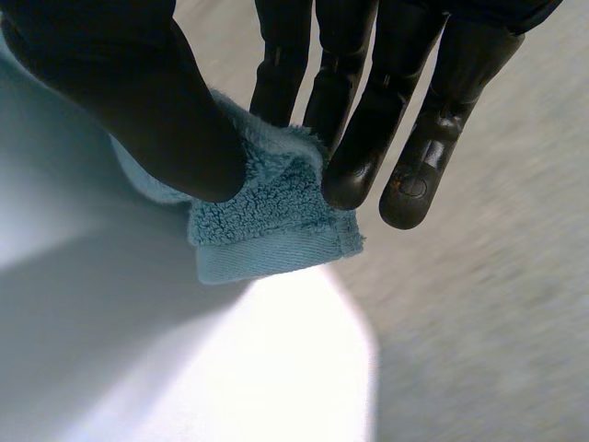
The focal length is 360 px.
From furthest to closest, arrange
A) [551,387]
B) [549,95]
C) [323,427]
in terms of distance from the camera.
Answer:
[551,387] > [549,95] > [323,427]

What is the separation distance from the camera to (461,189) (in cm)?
54.2

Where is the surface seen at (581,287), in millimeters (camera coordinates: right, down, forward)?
(431, 104, 534)

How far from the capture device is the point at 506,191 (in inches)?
20.74

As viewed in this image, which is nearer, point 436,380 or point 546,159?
point 546,159

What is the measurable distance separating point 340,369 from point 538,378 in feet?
1.163

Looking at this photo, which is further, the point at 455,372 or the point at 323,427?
the point at 455,372

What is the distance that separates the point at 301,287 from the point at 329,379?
0.415ft

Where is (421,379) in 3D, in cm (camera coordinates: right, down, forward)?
(22.9, 28.6, 63.7)

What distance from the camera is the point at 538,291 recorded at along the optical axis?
550 millimetres

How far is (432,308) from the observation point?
600mm

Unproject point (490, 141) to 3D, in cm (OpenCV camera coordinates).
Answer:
(28.5, -11.0, 51.6)

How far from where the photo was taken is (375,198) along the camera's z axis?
1.900ft

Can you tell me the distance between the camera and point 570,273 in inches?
20.99

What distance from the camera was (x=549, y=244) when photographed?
0.530 meters

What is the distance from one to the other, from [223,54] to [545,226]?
55.6cm

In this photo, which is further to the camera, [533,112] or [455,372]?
[455,372]

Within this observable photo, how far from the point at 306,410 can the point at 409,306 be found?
0.290 metres

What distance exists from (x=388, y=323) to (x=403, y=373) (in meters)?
0.101

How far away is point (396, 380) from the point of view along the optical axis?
25.59 inches

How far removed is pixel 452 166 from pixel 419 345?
1.016 ft

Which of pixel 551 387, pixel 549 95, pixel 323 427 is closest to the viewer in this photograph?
pixel 323 427

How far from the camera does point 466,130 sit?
1.706 ft
